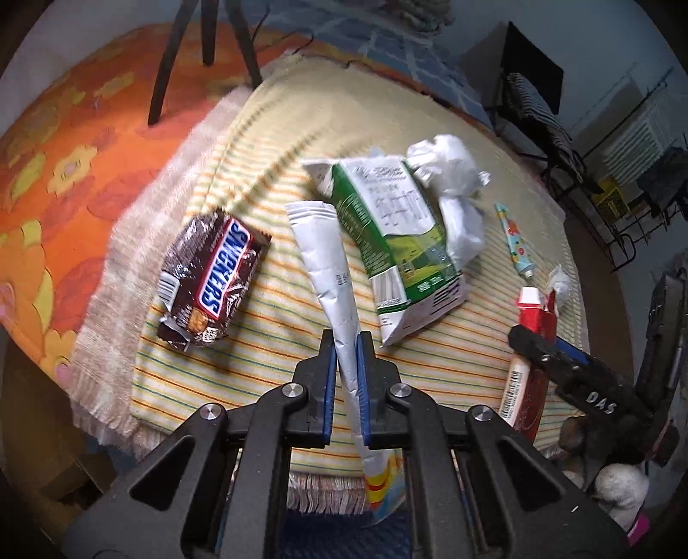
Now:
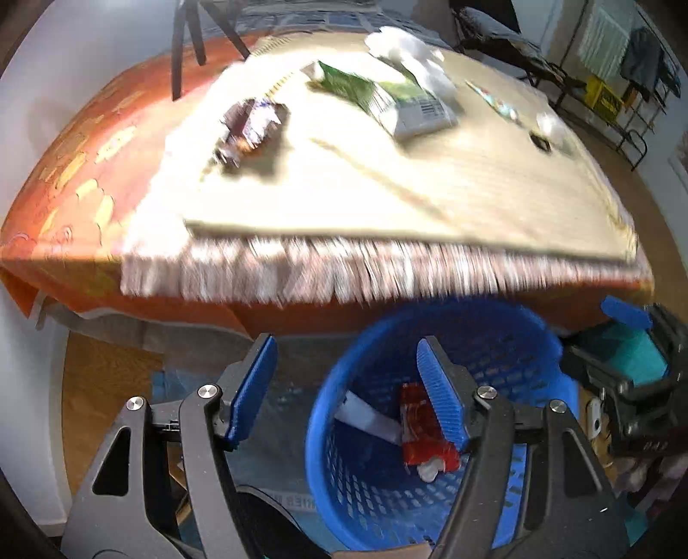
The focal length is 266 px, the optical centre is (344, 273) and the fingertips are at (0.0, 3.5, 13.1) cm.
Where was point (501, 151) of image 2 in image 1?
[497, 345]
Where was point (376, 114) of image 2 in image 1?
[376, 297]
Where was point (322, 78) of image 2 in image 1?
[329, 195]
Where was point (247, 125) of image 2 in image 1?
[207, 282]
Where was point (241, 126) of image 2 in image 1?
[199, 282]
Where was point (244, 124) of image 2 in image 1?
[204, 277]
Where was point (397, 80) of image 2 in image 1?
[421, 231]
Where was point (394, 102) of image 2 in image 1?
[405, 295]
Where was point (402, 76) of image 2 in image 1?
[429, 219]
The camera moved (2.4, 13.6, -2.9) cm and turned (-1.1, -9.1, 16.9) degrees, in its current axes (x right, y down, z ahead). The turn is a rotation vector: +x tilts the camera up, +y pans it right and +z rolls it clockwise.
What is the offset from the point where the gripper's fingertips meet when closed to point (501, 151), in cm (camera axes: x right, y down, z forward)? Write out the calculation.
In image 1: (497, 345)
Lens distortion: too large to triangulate
Depth ≈ 21.2 cm
Right of the camera ≈ 15.8 cm
Down from the camera ≈ -12.2 cm
From the fingertips = (right, down, depth) - fingertips = (15.8, -12.2, 21.2) - (0.0, 3.5, 13.1) = (15.8, -15.7, 8.1) cm
Would the fingertips close on that exact spot? no
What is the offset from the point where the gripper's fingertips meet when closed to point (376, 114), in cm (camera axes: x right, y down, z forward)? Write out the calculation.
In image 1: (376, 297)
Lens distortion: too large to triangulate
Depth ≈ 19.9 cm
Right of the camera ≈ 2.8 cm
Down from the camera ≈ -13.7 cm
From the fingertips = (right, down, depth) - fingertips = (2.8, -13.7, 19.9) - (0.0, 3.5, 13.1) = (2.8, -17.2, 6.8) cm
Would the fingertips close on that exact spot? no
